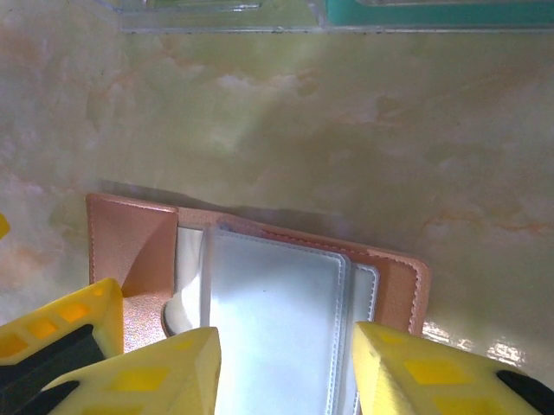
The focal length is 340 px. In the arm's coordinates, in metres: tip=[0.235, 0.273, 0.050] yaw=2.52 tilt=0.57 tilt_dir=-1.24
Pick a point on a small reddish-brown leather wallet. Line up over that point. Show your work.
Small reddish-brown leather wallet: at (395, 276)
Going straight down, the gripper lands at: (327, 298)
Error right in the image ≈ 0.023 m
Error up in the image ≈ 0.010 m
Image right, in the arm's axes = (cos(yaw), sin(yaw)) = (cos(2.52), sin(2.52)) = (-0.813, 0.582)
Image up, in the arm's axes = (-sin(yaw), cos(yaw)) = (-0.582, -0.813)
Move = error right · image right + error up · image up = 0.023 · (-0.813, 0.582) + 0.010 · (-0.582, -0.813) = (-0.025, 0.005) m
Goal = tip + move = (0.235, 0.273) + (-0.025, 0.005) = (0.210, 0.278) m
Length of the move = √((-0.025)² + 0.005²) = 0.025 m
Lined up before moving (within 0.02 m)? 0.025 ≥ 0.02, so no
